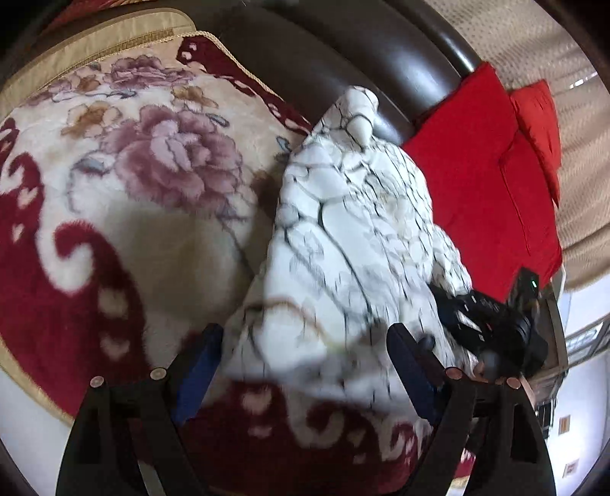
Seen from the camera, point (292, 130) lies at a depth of 0.332 meters.
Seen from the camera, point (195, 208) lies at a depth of 0.173 meters.
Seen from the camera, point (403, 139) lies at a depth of 0.454 meters.
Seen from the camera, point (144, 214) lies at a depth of 0.144 meters.
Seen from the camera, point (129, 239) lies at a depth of 0.130 meters.
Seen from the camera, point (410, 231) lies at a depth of 0.272 meters.
